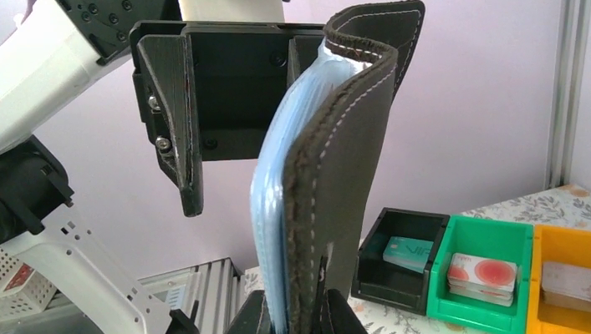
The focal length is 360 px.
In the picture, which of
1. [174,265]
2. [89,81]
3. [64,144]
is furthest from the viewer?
[174,265]

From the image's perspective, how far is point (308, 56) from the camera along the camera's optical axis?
0.16 metres

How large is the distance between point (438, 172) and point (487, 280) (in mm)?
271

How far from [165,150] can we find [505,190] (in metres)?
0.80

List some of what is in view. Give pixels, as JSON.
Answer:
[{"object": "black card holder", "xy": [342, 154]}]

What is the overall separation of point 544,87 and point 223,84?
73.3 centimetres

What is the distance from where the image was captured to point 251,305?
8.1cm

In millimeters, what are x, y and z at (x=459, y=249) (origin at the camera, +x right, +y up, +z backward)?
(282, -142, -612)

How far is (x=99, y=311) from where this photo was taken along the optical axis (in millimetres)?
392

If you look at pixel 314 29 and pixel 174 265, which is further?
pixel 174 265

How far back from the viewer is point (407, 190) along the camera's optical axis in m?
0.75

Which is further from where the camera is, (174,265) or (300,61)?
(174,265)

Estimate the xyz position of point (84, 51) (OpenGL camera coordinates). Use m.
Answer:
(-0.151, 0.083, -0.257)

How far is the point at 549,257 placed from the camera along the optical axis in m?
0.54

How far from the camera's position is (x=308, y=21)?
596 mm

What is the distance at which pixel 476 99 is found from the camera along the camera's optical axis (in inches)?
26.98

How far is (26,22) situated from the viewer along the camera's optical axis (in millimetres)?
261

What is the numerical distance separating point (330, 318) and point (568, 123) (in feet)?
2.72
